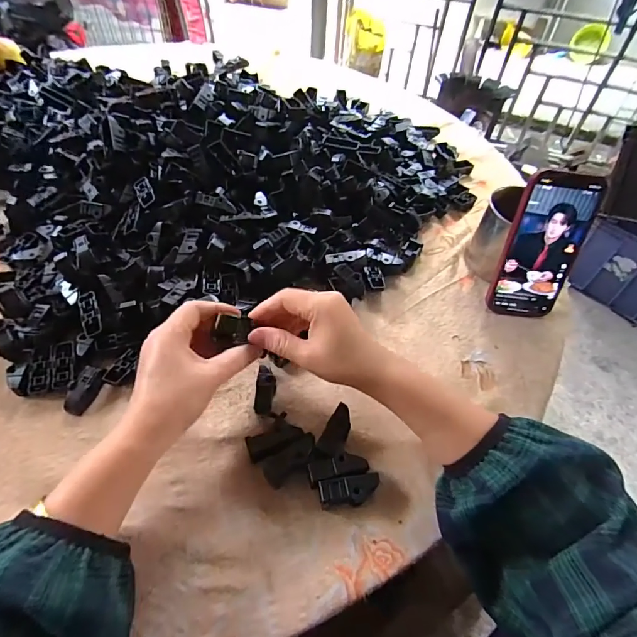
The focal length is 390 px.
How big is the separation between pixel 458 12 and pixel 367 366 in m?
2.74

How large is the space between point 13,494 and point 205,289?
0.23m

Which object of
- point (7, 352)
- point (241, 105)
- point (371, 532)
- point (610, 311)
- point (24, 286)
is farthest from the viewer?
point (610, 311)

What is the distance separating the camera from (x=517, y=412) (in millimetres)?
383

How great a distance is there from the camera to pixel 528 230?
1.381 feet

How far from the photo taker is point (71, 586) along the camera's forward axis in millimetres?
215

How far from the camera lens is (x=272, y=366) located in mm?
396

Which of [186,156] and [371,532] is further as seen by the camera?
[186,156]

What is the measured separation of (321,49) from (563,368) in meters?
2.23

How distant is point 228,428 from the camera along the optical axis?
352 mm

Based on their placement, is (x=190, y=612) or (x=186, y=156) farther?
(x=186, y=156)

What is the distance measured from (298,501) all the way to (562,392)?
142.6cm

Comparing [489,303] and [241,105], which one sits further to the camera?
[241,105]

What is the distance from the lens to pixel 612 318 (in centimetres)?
159.8

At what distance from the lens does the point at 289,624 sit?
10.73 inches

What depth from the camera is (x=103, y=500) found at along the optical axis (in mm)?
254

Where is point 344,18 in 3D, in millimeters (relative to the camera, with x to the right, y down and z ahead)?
(154, -1756, 2261)

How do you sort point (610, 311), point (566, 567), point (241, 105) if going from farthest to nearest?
point (610, 311) → point (241, 105) → point (566, 567)

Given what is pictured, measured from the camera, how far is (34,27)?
202.8 centimetres

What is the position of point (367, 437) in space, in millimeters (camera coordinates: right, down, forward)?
(44, 107, 356)

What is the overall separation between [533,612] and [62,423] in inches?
15.89

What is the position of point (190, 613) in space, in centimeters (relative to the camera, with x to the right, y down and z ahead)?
(-8.6, 19.9, 27.0)

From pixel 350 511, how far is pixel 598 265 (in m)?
1.84
